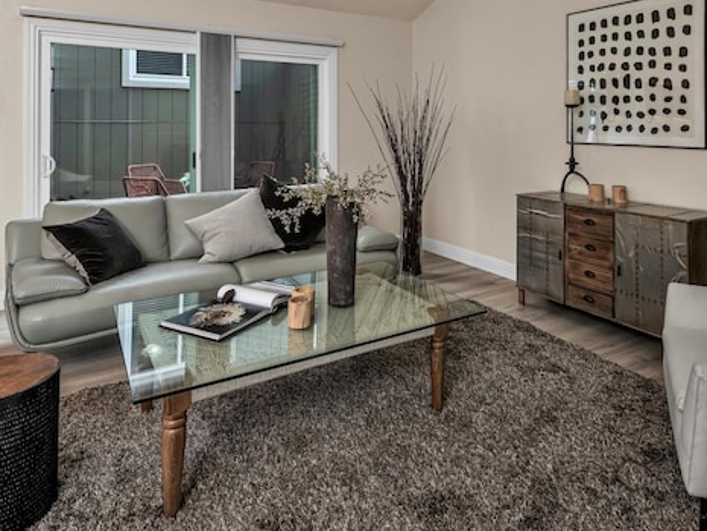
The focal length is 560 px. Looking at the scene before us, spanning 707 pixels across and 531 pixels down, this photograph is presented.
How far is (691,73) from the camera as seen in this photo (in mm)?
3334

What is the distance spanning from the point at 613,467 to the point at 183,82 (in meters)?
4.50

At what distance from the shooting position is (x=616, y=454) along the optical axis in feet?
6.90

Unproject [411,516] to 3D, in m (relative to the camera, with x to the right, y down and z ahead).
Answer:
(0.19, 0.81, 1.79)

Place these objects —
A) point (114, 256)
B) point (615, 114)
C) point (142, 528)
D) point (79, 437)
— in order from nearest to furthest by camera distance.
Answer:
point (142, 528) → point (79, 437) → point (114, 256) → point (615, 114)

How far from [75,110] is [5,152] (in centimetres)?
62

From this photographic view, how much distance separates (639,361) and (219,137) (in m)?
3.85

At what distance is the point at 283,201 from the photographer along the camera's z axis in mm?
4030

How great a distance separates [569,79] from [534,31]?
1.96ft

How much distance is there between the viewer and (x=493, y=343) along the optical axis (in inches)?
130

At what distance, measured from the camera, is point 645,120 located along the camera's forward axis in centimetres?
365

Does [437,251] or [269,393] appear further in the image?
[437,251]

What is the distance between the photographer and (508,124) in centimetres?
484

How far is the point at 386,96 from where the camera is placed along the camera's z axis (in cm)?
585

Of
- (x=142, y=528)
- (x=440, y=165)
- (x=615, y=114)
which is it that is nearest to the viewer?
(x=142, y=528)

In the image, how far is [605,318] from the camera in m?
3.51

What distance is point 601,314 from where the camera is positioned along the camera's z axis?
3474mm

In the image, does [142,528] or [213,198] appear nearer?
[142,528]

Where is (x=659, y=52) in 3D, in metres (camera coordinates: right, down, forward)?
(1.99, -1.38, 3.51)

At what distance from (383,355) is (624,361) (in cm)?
136

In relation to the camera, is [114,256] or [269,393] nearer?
[269,393]

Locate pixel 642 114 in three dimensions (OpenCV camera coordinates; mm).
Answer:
(1960, -1021, 3666)

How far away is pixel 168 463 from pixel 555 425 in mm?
1550
